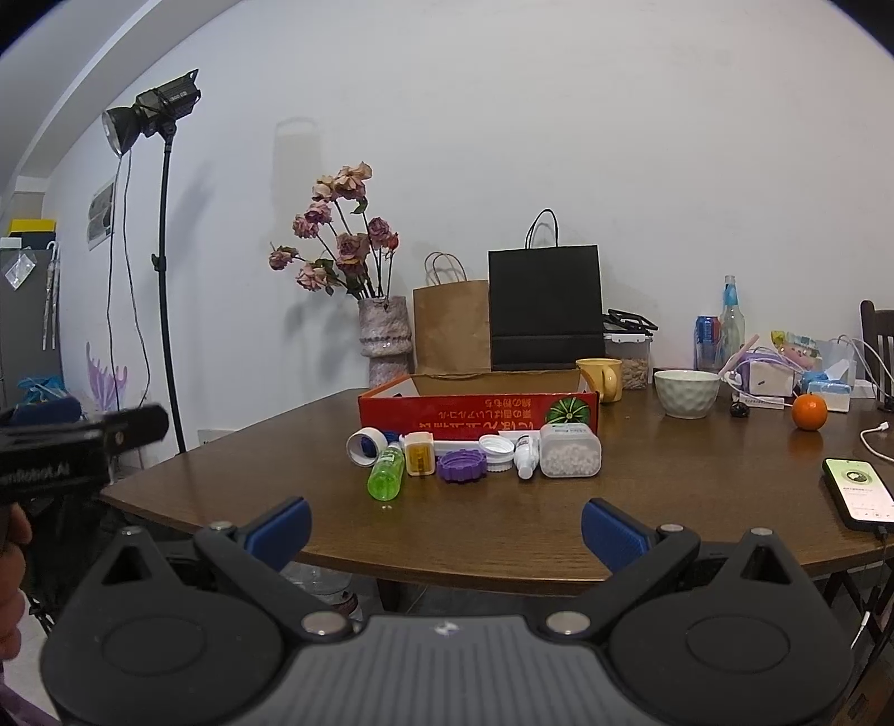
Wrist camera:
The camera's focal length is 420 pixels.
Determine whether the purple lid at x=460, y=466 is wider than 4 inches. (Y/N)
N
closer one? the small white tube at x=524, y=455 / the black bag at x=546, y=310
the small white tube
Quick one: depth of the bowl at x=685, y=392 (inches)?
22.8 inches
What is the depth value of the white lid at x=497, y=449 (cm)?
46.1 centimetres
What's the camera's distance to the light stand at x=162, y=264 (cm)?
91.8 centimetres
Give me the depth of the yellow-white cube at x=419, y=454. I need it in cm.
46.1 centimetres
